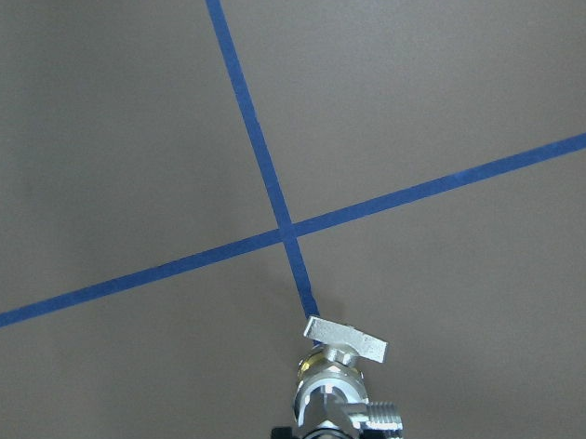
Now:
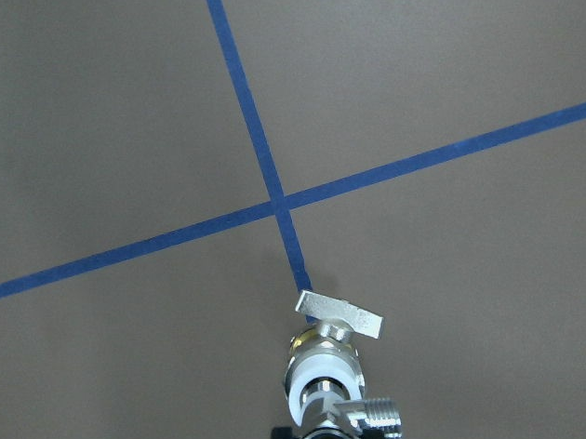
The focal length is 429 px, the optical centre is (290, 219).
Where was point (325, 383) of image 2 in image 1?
hidden
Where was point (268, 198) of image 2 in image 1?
[276, 226]
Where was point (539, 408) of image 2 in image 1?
[539, 429]
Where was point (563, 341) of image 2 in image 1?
[561, 364]
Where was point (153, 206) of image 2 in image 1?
[166, 233]
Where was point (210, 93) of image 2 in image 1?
[220, 125]
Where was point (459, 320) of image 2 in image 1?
[460, 344]
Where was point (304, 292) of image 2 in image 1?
[312, 318]
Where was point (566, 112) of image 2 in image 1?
[562, 143]
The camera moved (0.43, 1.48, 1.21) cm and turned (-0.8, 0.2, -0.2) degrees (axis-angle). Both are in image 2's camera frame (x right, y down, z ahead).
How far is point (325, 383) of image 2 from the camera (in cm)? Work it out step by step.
Match in image 1: hidden, so can't triangulate
Depth by eye ≈ 20.7 cm
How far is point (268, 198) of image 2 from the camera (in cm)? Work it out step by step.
Match in image 1: (276, 226)
Lens distortion: small
Corrected for the turn = (276, 226) rotated by (0.8, -0.2, 0.2) degrees = (274, 220)
Disparity in y = 220 − 198 = 22 px
Pixels from centre = 220 − 219 = 1 px
Depth = (focal length × move down − pixels from centre × move ahead) / disparity = (429 × 1.48 − 1 × 1.21) / 22 = (634.92 − 1.21) / 22 = 633.71 / 22 = 28.8 cm
